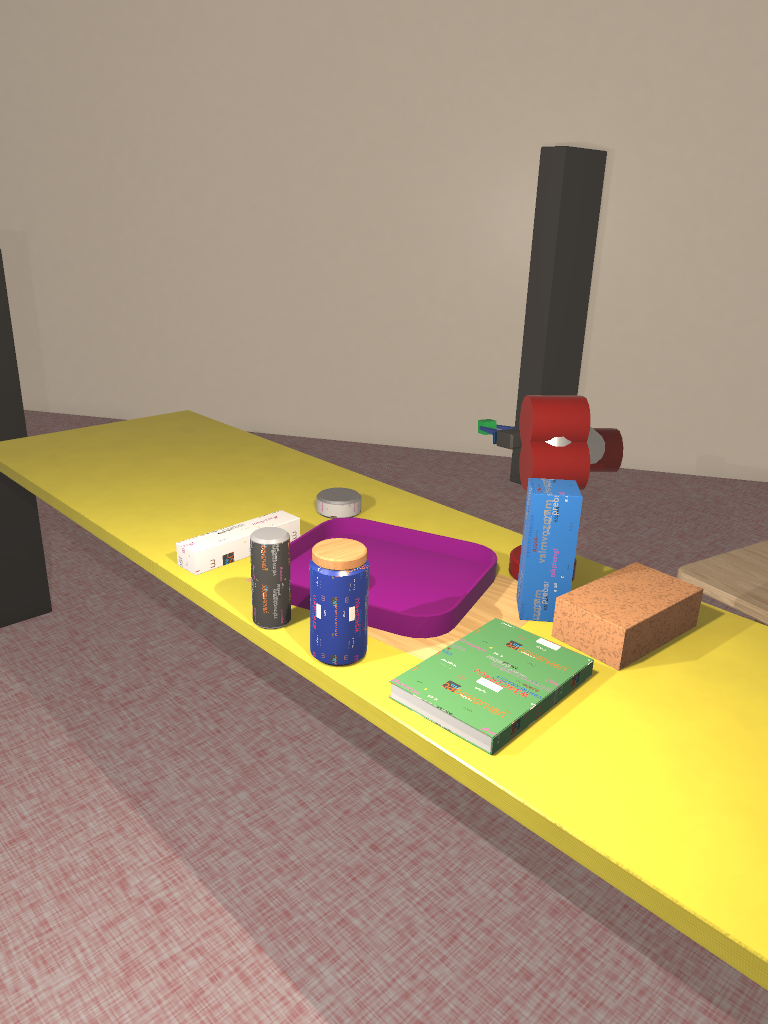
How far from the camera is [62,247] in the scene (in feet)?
14.839

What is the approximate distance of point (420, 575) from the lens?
1239mm

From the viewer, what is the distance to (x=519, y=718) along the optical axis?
2.848 feet

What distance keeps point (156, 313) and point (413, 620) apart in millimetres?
3948

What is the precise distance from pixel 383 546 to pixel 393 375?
3101 mm

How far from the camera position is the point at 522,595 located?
3.628 ft

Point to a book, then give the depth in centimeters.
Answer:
(491, 683), 92.8 centimeters

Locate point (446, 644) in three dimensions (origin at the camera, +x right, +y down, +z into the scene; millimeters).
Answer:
(84, 178, 1052)

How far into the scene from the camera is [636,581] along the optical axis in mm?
1111

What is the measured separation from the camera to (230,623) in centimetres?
113.0

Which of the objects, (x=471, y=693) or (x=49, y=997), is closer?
(x=471, y=693)

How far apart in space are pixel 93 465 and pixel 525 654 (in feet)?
3.662

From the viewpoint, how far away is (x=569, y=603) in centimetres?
104.3

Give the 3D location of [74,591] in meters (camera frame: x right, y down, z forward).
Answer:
(-1.074, 0.276, 2.718)

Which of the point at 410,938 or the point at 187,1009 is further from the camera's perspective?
the point at 410,938

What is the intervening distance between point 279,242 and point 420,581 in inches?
135.41

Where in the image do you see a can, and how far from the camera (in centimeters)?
[338,503], 144.3 centimeters

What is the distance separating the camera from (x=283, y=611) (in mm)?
1069
